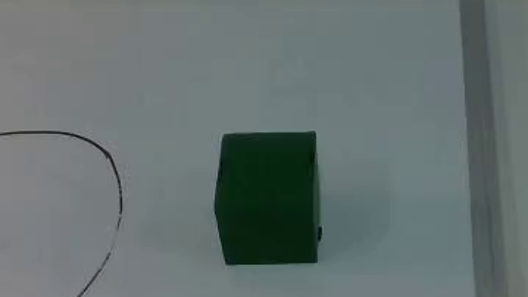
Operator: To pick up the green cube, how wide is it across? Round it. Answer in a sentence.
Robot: Measured across, the green cube comes to 0.05 metres.
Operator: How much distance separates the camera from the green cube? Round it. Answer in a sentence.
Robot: Along the camera's viewing axis, the green cube is 0.44 metres out.
